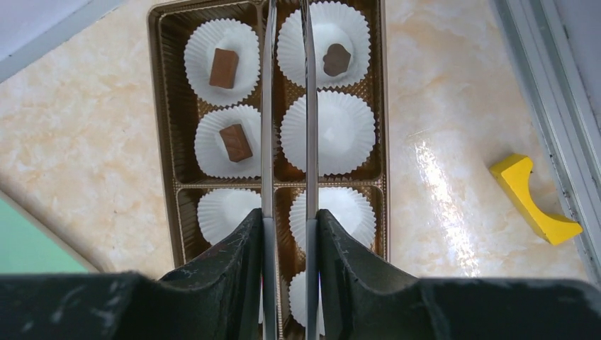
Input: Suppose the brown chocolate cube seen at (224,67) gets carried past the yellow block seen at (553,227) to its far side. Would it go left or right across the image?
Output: right
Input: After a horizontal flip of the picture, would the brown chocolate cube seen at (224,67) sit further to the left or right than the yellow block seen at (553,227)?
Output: right
